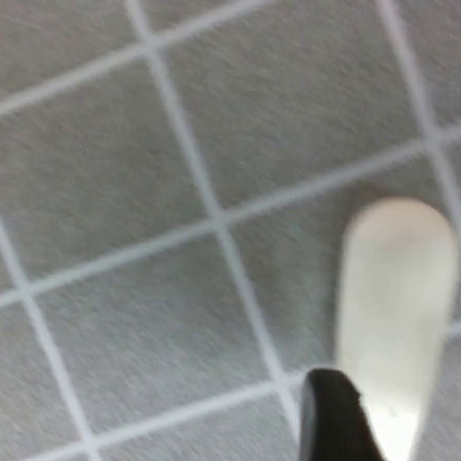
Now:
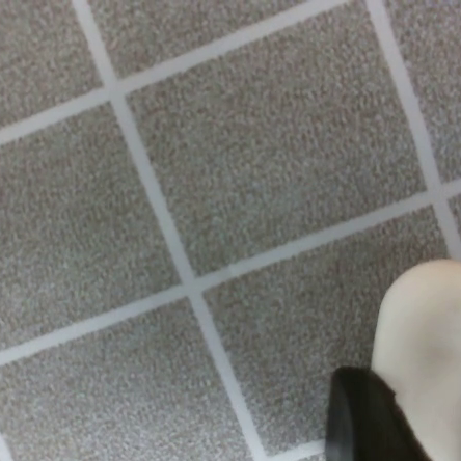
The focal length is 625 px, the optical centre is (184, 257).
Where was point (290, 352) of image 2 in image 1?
[305, 283]
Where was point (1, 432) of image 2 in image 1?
[56, 345]
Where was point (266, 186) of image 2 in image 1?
[280, 131]
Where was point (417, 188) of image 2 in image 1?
[414, 133]
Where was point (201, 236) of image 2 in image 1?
[226, 175]
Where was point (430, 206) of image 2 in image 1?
[426, 150]
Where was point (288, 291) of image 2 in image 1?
[303, 227]
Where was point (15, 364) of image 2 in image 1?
[68, 286]
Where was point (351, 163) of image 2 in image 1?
[355, 111]
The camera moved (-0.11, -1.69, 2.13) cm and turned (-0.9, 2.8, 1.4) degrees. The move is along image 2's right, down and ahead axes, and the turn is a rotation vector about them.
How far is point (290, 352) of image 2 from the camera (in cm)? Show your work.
Same point in image 1: (305, 283)
Lens distortion: small
Without the rotation = (305, 283) rotated by (0.9, -2.8, -1.4) degrees = (274, 270)
Shift in y = 270 - 352 = -82 px
Pixels from centre = 270 - 257 = 13 px
Depth = (focal length · move down - pixels from centre · move ahead) / shift = (625 · (-1.69) - 13 · 2.13) / (-82) = (-1056.25 - 27.69) / (-82) = -1083.94 / (-82) = 13.2 cm
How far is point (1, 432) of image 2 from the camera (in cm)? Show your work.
Same point in image 1: (56, 345)
Lens distortion: small
Without the rotation = (56, 345) rotated by (0.9, -2.8, -1.4) degrees = (26, 339)
Shift in y = 339 - 432 = -93 px
Pixels from centre = 339 - 257 = 82 px
Depth = (focal length · move down - pixels from centre · move ahead) / shift = (625 · (-1.69) - 82 · 2.13) / (-93) = (-1056.25 - 174.66) / (-93) = -1230.91 / (-93) = 13.2 cm
